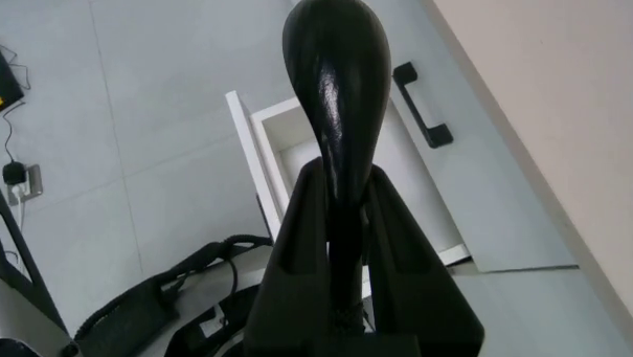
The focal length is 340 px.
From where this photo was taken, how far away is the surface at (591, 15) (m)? 0.23
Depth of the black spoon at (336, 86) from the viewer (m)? 0.11
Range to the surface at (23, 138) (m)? 1.28
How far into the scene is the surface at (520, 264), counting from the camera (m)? 0.30
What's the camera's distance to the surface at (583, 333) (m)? 0.24
